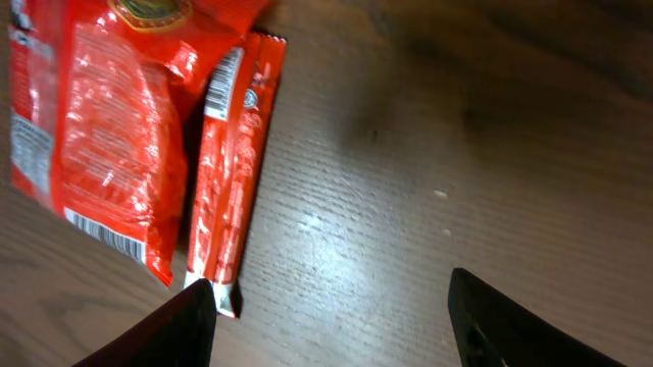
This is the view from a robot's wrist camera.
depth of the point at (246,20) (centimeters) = 13.0
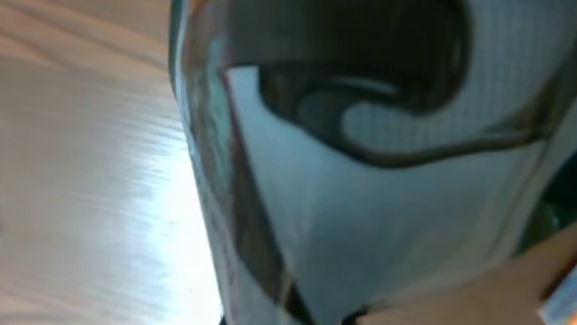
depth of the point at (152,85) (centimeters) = 26.1
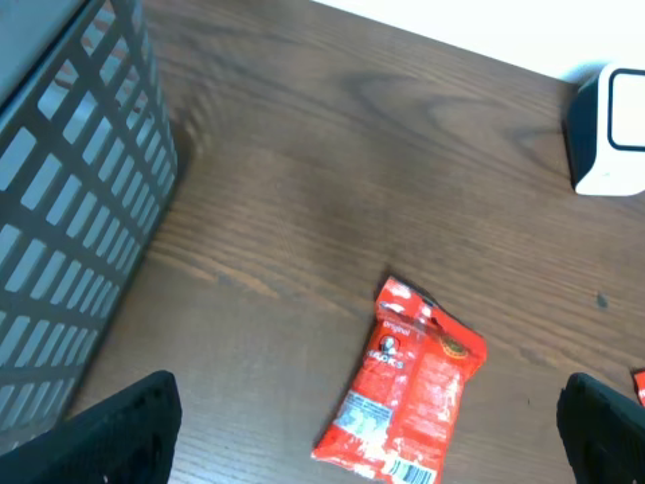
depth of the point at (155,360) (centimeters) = 39.6
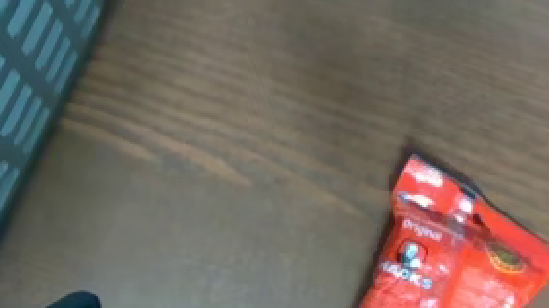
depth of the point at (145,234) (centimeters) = 41.7
